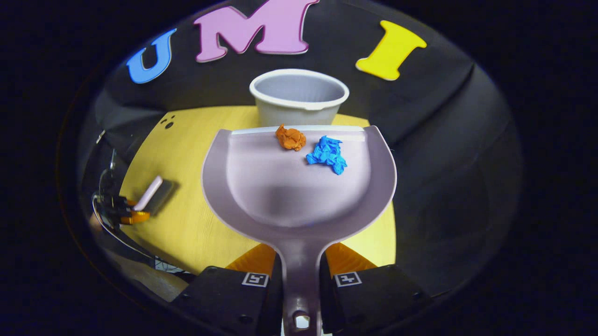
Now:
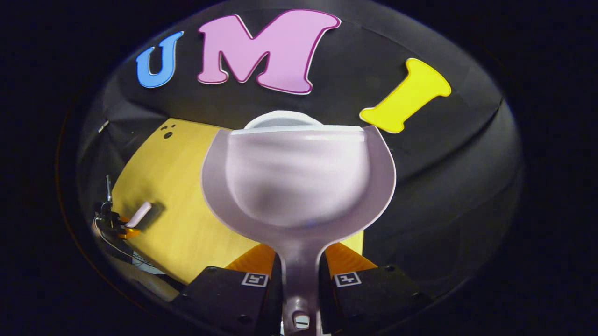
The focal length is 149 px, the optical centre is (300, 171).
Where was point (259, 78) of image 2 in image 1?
[257, 46]
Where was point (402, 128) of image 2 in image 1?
[397, 74]
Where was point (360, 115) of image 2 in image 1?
[357, 65]
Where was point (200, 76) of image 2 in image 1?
[198, 57]
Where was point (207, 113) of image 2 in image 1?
[207, 93]
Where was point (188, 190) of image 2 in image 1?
[199, 166]
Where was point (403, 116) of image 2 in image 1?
[395, 64]
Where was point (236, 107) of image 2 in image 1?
[236, 78]
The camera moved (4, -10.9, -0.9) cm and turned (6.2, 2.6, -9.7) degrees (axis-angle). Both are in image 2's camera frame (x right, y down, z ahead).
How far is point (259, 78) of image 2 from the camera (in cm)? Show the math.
In image 1: (257, 46)
Lens distortion: too large to triangulate
Estimated depth ≈ 31.1 cm
